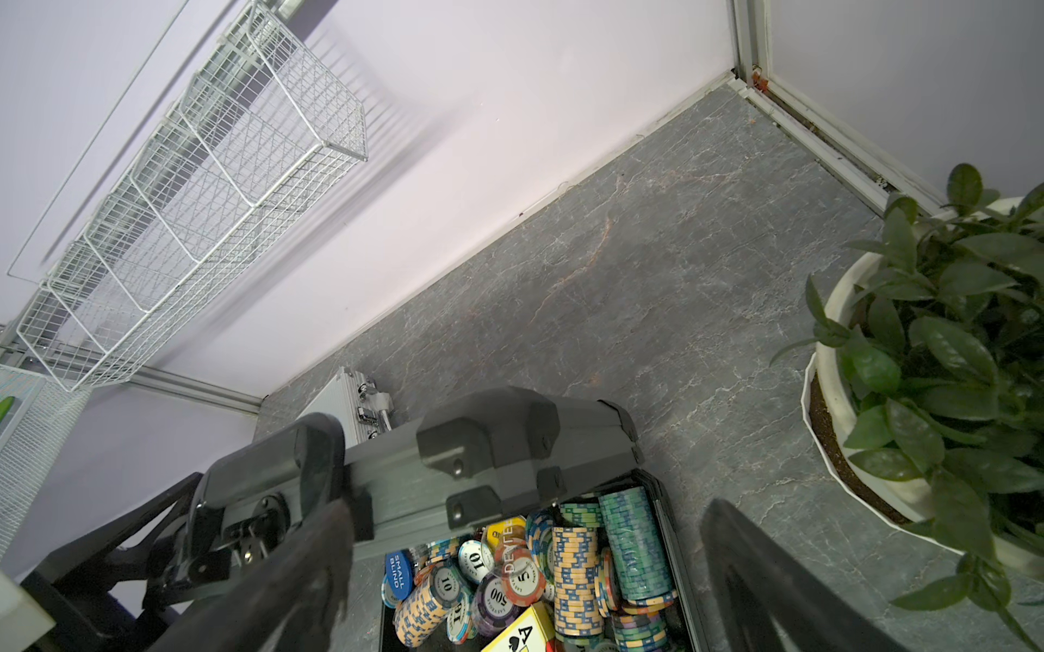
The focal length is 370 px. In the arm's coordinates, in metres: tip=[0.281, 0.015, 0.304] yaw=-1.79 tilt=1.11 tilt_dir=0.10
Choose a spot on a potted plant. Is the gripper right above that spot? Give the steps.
Potted plant: pixel (932, 367)
Going straight down, the gripper lands at: (712, 553)
Offset right in the image: about 0.130 m
Offset up in the image: about 0.063 m
Image right, in the arm's axes = (cos(yaw), sin(yaw)) = (cos(-1.79), sin(-1.79)) = (-0.217, -0.976)
Image up, in the arm's axes = (-sin(yaw), cos(yaw)) = (0.976, -0.217)
Move = offset right * image right + offset up * image up = 0.130 * (-0.217, -0.976) + 0.063 * (0.976, -0.217) = (0.033, -0.141) m
Goal = tip + move = (0.281, 0.015) + (0.033, -0.141) = (0.314, -0.126) m
Length of the move = sqrt(0.033^2 + (-0.141)^2) = 0.145 m
Lined up (within 0.02 m)? 0.145 >= 0.02, so no
